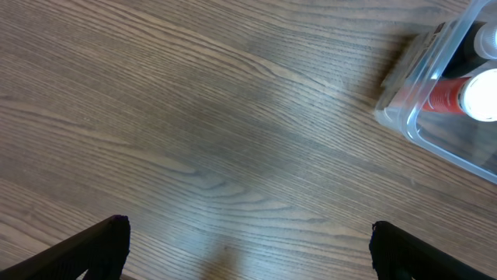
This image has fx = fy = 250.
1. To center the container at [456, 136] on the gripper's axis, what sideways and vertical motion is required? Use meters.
0.253 right, then 0.057 down
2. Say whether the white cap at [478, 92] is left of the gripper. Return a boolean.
False
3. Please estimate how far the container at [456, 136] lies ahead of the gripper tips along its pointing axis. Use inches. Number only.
8.1
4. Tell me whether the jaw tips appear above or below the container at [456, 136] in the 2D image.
Below
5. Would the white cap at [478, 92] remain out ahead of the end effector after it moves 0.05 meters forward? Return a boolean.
True
